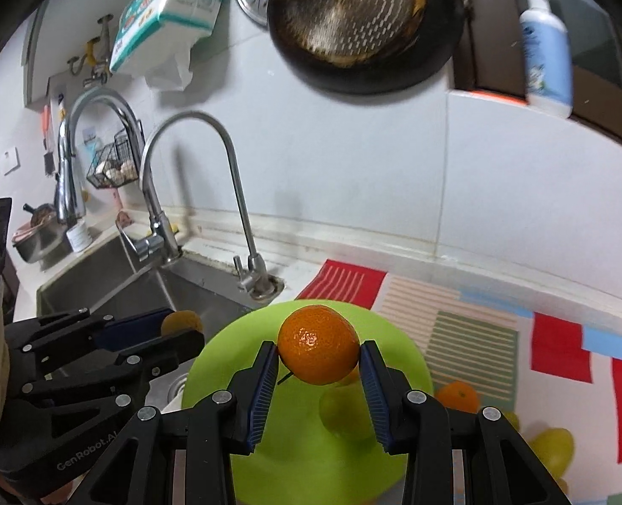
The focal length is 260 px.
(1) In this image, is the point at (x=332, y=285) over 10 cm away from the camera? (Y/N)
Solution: Y
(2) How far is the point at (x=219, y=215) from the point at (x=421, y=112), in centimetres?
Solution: Approximately 40.6 cm
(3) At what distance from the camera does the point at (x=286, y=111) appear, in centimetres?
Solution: Approximately 31.9 cm
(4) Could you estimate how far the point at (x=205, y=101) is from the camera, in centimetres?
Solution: Approximately 37.7 cm
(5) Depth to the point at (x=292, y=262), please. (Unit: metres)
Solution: Approximately 0.410 m
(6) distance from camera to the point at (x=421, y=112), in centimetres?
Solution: Approximately 23.5 cm
